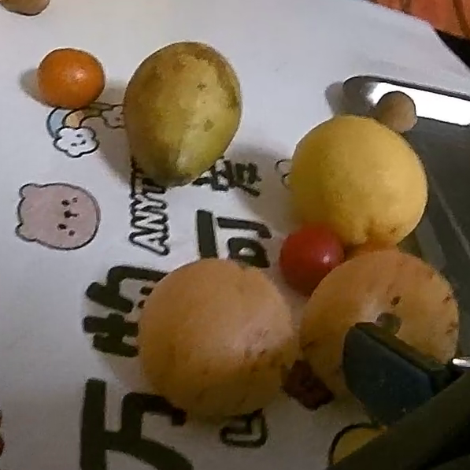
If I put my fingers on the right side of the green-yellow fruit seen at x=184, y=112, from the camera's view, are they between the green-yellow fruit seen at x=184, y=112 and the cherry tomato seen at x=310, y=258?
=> Yes.
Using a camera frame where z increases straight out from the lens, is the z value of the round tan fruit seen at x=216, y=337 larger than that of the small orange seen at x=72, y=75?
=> No.
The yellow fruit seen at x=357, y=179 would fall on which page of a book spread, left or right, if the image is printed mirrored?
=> Left.
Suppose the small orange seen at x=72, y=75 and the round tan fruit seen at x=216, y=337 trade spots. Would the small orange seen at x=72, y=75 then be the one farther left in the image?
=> No.
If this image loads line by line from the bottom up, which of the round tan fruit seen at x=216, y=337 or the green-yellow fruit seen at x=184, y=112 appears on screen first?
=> The round tan fruit.
